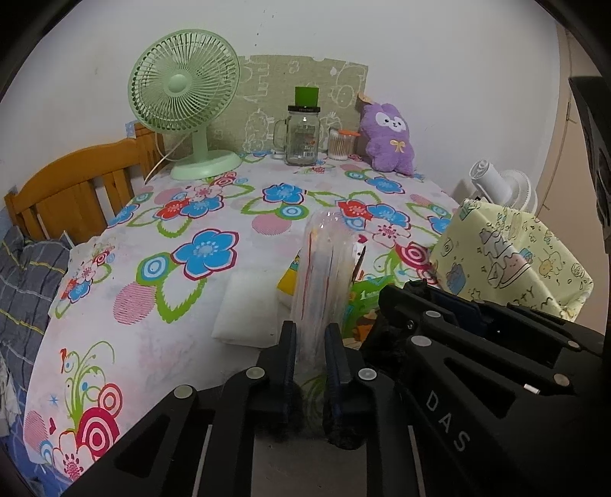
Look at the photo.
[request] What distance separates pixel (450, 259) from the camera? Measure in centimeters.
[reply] 21.2 cm
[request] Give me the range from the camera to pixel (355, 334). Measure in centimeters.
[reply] 17.8 cm
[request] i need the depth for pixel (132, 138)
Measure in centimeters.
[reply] 43.9 cm
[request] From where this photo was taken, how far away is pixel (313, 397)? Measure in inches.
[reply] 5.9 in
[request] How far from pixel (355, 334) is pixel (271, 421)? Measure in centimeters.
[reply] 12.4 cm
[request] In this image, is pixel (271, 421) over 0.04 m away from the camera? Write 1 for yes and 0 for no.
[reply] 1
